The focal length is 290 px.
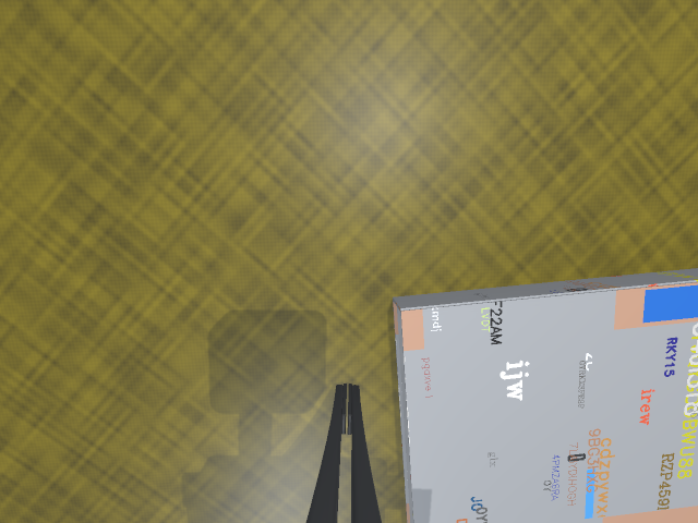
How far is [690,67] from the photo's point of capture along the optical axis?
0.154m

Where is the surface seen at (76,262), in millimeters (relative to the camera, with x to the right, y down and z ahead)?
(-148, 0, 155)

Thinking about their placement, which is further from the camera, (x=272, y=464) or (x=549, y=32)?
(x=272, y=464)

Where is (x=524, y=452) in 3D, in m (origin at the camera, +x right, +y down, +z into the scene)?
(0.098, 0.107, 0.160)

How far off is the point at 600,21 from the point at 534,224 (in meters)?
0.108

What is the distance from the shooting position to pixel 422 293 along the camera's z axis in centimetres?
16.6

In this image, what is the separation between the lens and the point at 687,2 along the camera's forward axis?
14.9cm

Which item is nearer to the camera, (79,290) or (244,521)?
(79,290)

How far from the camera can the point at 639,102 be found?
0.511 feet

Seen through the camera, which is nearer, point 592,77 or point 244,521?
point 592,77

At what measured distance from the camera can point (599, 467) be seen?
16.3cm

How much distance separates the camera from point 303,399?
173mm

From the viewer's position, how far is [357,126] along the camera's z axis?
0.496ft

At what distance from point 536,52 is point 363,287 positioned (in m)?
0.153

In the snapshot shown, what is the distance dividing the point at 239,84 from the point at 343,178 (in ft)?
0.229

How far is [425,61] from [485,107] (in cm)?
4.0

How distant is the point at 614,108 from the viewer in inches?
6.12
